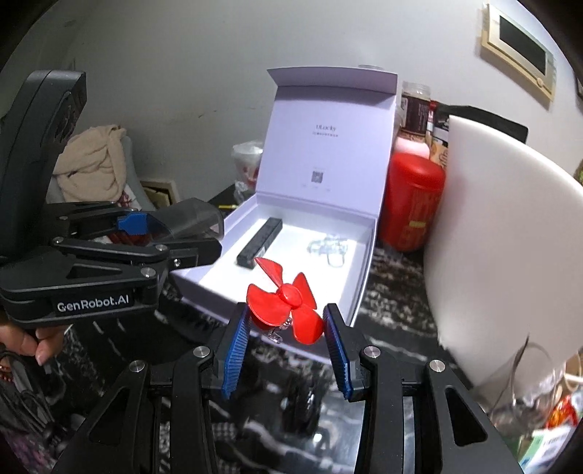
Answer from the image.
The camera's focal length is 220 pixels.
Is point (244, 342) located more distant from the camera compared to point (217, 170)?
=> Nope
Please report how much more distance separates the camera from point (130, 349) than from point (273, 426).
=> 0.052 meters
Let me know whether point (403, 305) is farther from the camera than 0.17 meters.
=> Yep
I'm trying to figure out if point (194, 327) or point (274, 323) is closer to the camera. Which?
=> Point (274, 323)
